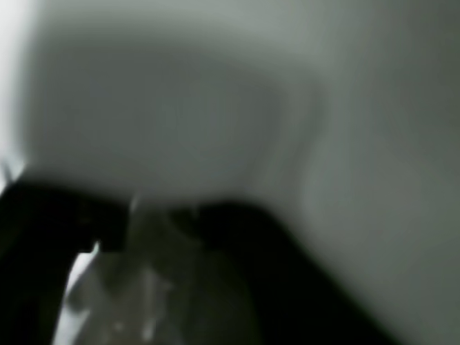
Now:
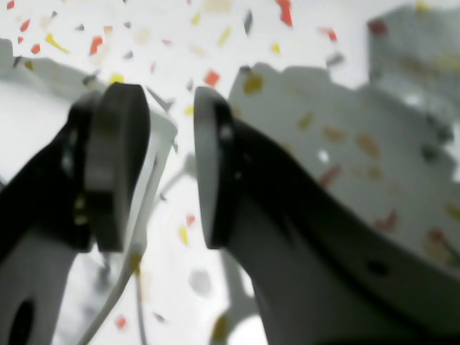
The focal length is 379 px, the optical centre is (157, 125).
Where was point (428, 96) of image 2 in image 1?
out of view
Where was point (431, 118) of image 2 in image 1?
out of view
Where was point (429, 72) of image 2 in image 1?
out of view
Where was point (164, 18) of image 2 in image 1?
out of view
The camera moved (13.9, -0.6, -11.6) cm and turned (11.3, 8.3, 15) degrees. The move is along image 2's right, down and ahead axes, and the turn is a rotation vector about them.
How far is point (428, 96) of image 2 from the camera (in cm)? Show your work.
Match in image 1: out of view, so can't triangulate
Depth ≈ 18.3 cm
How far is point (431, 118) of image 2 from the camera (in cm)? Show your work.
Match in image 1: out of view, so can't triangulate
Depth ≈ 18.0 cm
